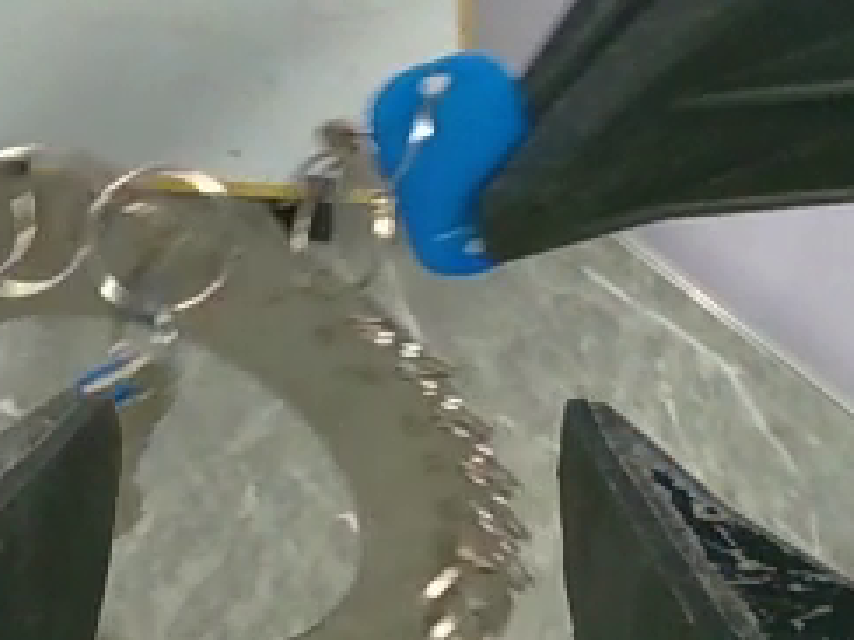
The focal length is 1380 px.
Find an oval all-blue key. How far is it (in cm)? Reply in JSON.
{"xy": [446, 117], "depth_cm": 19.5}
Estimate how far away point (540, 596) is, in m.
0.59
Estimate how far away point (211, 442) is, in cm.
57.8
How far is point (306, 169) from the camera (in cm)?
66.0
